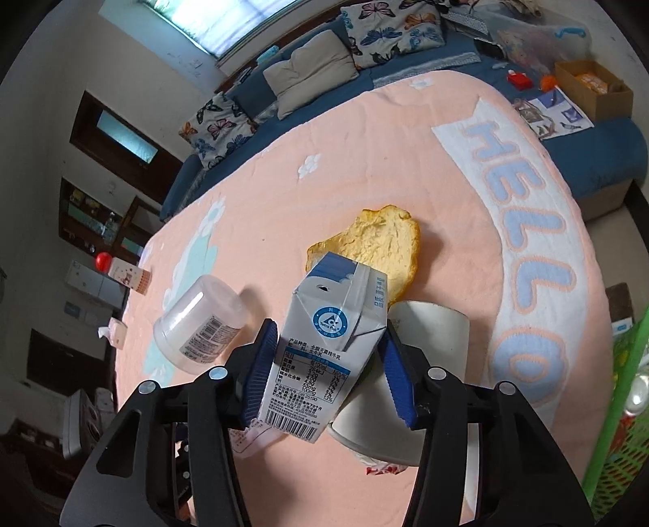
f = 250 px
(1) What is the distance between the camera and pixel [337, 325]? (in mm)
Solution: It's roughly 103 millimeters from the lens.
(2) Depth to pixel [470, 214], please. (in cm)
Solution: Looks like 18.0 centimeters.
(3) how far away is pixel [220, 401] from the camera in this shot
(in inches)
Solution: The camera is 2.6 inches from pixel [220, 401].
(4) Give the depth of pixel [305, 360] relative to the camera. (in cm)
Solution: Looks like 10.9 centimeters.
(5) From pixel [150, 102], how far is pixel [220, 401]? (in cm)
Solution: Somewhere around 252.1 centimeters.
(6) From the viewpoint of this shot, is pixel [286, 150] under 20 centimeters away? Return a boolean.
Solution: false
